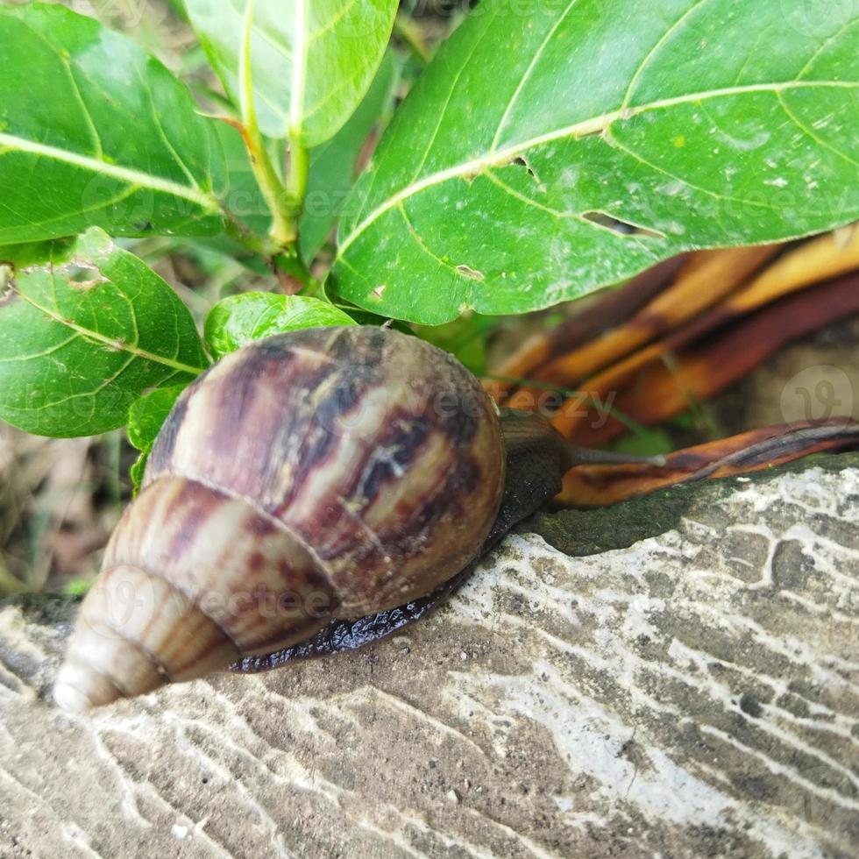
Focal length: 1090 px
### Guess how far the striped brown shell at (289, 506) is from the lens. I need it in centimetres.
13.9

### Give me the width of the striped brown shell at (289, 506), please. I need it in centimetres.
3.7

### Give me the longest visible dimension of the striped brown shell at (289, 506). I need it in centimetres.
6.8

